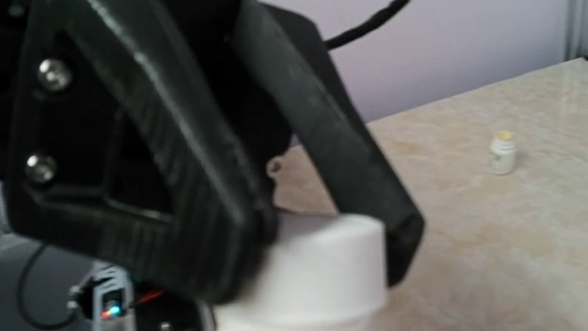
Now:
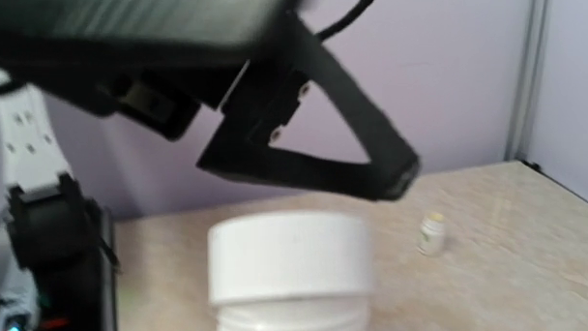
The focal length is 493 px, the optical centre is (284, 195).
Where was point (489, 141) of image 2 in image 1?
[548, 40]
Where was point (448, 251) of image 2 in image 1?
[520, 168]
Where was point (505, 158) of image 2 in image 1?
[566, 54]
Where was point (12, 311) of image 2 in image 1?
[106, 289]
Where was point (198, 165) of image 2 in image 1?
moved
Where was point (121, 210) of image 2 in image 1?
hidden
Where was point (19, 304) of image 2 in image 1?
[112, 281]
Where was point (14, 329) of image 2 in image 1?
[113, 308]
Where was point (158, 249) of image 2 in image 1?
hidden
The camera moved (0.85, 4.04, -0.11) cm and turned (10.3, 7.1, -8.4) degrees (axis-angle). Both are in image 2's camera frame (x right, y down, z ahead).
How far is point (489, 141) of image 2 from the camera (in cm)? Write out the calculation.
Same point in image 1: (548, 40)
Lens distortion: too large to triangulate
Depth by eye ≈ 89.3 cm
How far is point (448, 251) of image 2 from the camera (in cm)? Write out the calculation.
Same point in image 1: (520, 168)
Lens distortion: too large to triangulate
Depth by eye ≈ 60.6 cm
